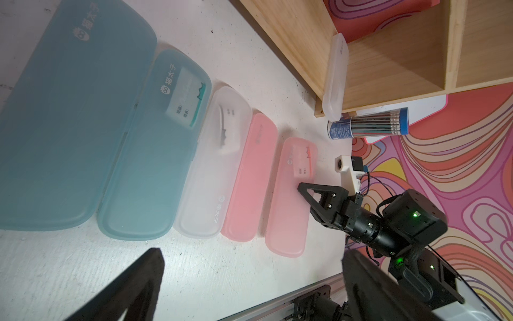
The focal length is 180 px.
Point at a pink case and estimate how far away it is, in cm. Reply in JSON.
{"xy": [252, 181], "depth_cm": 32.2}
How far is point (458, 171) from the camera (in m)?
0.581
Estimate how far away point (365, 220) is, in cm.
31.5
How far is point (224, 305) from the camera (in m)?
0.290
